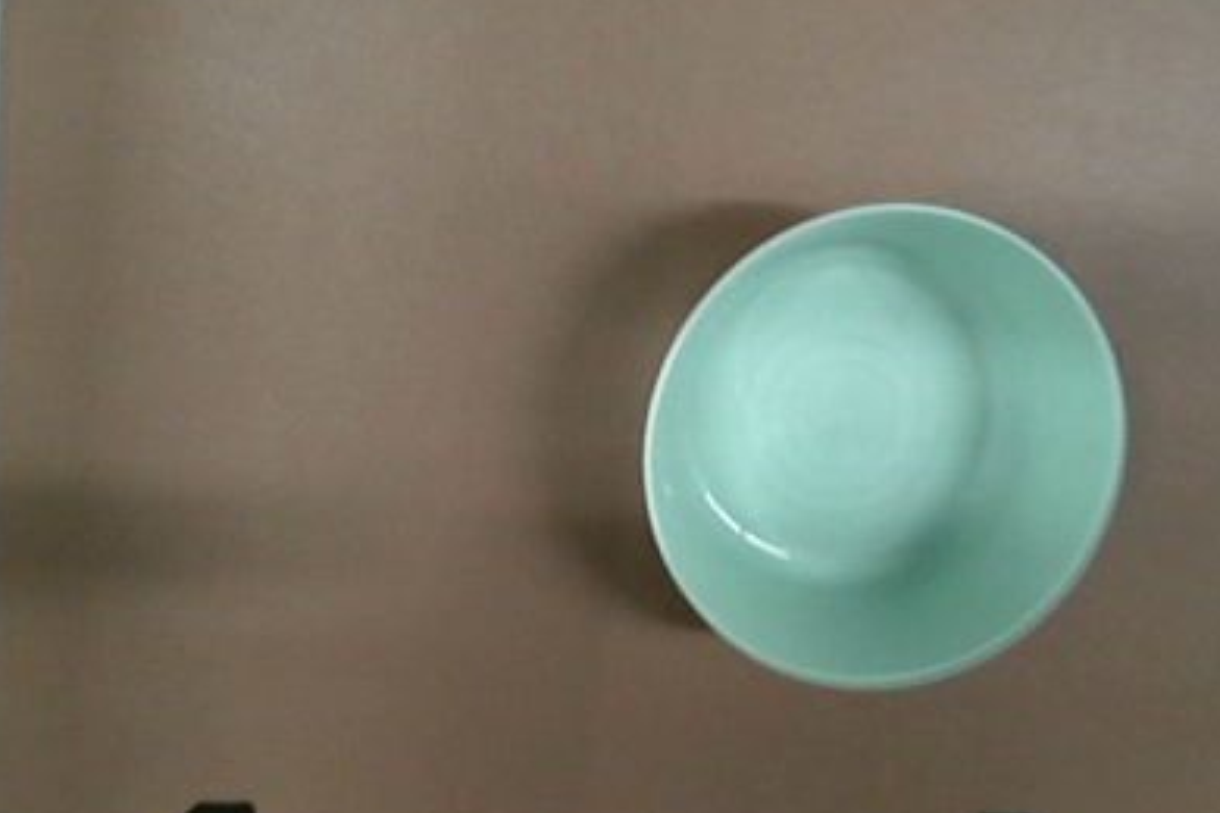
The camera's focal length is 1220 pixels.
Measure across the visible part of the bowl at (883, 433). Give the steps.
True span ≈ 11.8 cm
Edges: (645, 445), (1124, 445)
Span in the image = 1124 - 645 = 479 px
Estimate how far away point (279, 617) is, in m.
0.325
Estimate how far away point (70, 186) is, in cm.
29.5
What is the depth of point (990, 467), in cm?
33.4
